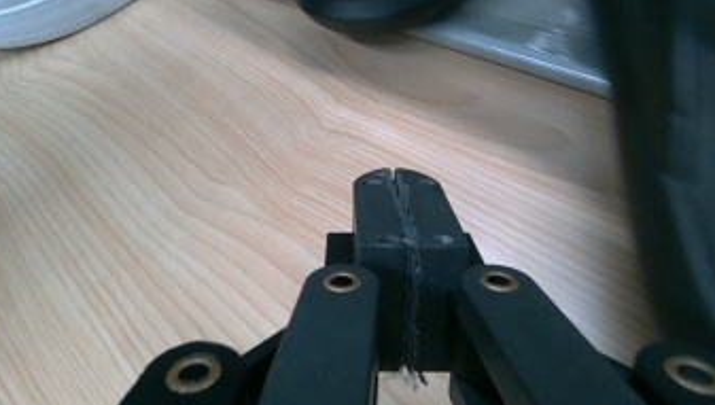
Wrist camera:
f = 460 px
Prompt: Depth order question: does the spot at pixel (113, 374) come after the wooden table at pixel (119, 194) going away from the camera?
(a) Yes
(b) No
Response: b

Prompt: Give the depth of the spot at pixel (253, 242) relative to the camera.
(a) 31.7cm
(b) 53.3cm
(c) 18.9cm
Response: c

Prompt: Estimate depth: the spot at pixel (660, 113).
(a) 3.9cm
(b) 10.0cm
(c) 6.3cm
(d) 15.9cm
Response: d

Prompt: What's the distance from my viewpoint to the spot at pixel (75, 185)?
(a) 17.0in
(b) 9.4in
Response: b

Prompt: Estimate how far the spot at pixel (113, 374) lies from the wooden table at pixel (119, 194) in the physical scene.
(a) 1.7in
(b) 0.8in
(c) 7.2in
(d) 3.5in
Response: d

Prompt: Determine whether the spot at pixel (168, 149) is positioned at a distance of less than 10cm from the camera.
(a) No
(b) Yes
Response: a

